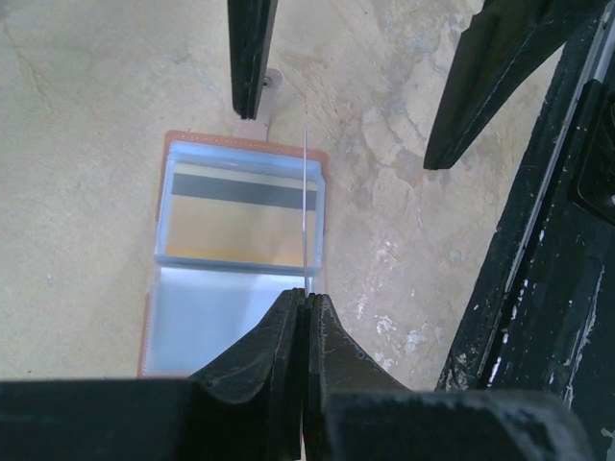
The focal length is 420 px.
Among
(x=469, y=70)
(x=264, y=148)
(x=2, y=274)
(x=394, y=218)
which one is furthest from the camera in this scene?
(x=394, y=218)

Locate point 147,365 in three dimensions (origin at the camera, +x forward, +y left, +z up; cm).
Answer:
(21.1, 8.0, -6.8)

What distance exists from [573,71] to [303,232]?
31.4 centimetres

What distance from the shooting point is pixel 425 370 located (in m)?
0.28

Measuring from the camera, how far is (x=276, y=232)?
0.25 m

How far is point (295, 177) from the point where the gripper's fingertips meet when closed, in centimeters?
12.7

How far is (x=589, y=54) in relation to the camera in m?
0.38

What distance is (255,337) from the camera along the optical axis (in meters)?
0.10

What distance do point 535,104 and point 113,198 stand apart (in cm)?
34.1

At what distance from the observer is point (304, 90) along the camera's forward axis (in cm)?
29.2

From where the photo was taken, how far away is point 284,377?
0.250ft

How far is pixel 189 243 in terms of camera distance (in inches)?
9.33

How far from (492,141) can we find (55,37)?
1.031 ft

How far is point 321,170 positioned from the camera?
0.919 ft

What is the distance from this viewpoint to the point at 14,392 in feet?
0.11

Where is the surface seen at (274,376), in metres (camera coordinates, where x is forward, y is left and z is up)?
(0.075, 0.006, -0.026)

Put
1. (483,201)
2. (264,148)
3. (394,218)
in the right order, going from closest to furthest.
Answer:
(264,148) → (394,218) → (483,201)

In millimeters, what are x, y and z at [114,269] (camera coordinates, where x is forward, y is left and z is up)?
(238, 108, -22)

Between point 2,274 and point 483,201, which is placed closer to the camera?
point 2,274

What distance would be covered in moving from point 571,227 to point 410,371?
18.5cm

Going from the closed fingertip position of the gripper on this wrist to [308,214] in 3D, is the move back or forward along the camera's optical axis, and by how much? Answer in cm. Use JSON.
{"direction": "forward", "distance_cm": 11.0}

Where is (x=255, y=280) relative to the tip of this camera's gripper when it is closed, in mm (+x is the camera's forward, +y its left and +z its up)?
(98, 31, -5)

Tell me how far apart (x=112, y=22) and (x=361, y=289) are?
233mm

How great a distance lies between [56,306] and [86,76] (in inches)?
5.39

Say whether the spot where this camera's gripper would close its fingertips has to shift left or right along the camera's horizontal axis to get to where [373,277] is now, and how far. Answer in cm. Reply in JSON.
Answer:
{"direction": "right", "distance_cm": 4.5}

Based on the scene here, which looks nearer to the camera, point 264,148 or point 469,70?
point 469,70

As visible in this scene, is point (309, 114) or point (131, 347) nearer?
point (131, 347)
